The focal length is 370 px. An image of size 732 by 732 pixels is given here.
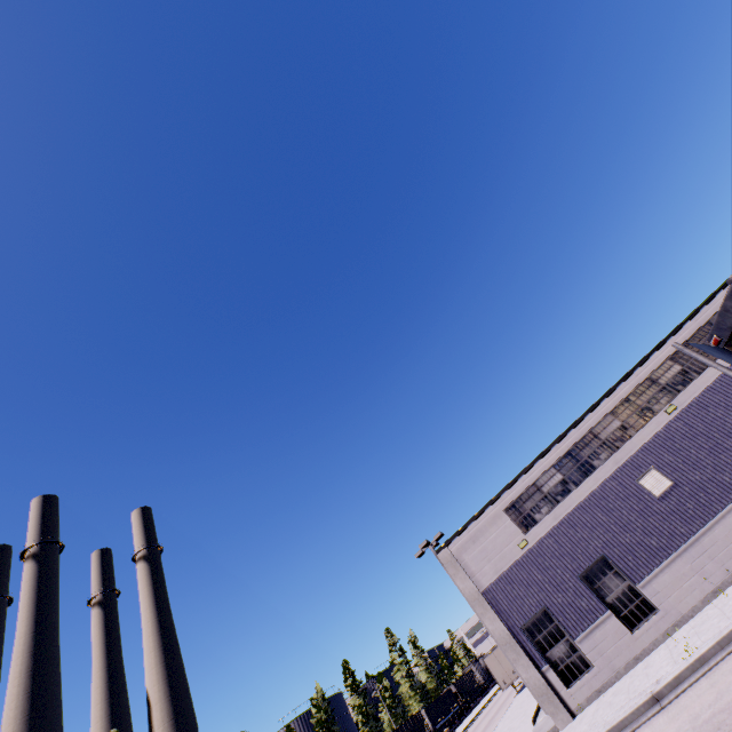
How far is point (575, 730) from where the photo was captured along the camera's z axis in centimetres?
1327

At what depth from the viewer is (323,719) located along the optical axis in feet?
171

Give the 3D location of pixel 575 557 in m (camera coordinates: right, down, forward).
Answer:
(9.57, 8.73, 16.69)

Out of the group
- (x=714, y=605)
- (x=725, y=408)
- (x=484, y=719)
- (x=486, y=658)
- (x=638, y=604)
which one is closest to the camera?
(x=714, y=605)

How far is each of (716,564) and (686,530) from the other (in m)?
1.36

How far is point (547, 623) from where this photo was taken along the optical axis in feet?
53.6

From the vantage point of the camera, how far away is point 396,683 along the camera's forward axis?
7419 cm

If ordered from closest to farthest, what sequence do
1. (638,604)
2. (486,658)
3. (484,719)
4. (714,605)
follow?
(714,605)
(638,604)
(486,658)
(484,719)

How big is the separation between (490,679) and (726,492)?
84.3 meters

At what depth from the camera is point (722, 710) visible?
26.9 ft

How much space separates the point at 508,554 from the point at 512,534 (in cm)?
94

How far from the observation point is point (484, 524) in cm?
1911

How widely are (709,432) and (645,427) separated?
226 centimetres

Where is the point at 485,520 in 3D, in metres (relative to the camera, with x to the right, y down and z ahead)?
(6.26, 8.11, 19.16)

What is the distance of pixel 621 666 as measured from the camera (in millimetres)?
14570

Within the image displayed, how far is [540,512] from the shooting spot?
18219mm

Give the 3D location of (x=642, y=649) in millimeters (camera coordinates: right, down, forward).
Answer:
(10937, 11209, 14492)

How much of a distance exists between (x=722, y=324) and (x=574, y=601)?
18.0m

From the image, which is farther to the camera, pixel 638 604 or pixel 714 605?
pixel 638 604

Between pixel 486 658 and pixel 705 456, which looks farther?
pixel 486 658

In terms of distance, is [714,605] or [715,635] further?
[714,605]

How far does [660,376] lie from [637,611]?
10.6 m

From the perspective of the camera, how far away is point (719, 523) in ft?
48.8
